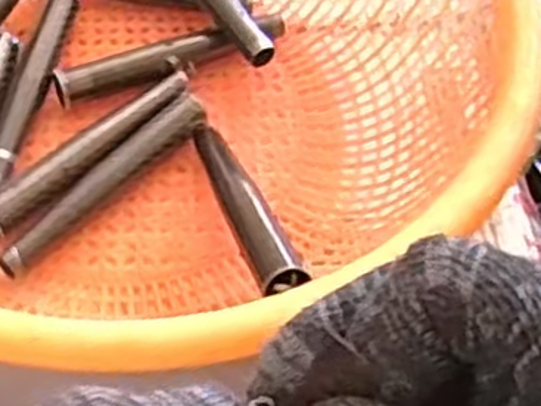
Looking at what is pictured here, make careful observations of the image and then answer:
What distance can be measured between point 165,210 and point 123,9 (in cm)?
15.8

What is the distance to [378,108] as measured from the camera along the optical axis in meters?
0.58

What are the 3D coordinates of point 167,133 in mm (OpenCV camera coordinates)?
(-59, -39, 542)

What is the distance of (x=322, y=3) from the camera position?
0.62 metres

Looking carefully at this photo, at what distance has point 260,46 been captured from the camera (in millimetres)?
570

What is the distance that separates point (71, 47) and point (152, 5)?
0.07 meters

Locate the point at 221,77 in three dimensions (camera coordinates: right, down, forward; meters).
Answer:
(-0.031, -0.078, 0.598)

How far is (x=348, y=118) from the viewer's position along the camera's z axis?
59.3 centimetres

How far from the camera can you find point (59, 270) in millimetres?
513

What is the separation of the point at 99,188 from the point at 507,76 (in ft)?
0.71

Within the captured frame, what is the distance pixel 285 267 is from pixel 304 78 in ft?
0.65

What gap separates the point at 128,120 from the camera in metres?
0.55

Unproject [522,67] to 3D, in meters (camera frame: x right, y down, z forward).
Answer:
(0.113, -0.063, 0.464)

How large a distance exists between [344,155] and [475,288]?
0.36 m

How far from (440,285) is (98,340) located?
0.568 ft

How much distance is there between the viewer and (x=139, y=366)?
1.180ft

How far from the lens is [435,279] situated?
228mm

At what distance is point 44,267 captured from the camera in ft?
1.68
